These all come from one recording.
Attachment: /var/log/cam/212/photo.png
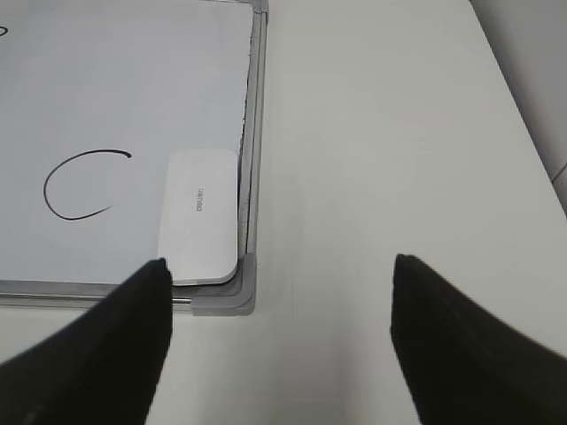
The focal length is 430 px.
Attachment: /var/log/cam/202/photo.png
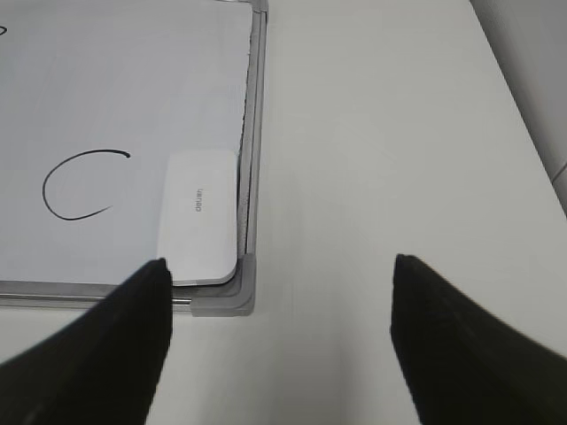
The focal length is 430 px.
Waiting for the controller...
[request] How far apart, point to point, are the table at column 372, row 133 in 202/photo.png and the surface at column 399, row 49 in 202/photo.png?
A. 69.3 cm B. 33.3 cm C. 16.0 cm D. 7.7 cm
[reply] C.
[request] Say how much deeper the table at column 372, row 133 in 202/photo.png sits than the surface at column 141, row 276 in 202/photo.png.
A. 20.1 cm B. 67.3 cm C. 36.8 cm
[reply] C.
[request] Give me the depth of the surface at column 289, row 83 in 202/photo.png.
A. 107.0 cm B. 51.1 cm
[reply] B.
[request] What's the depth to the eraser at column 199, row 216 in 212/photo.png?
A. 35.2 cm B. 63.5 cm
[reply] A.
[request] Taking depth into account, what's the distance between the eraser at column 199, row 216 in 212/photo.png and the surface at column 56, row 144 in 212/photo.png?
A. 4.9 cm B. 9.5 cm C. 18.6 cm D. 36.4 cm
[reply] C.
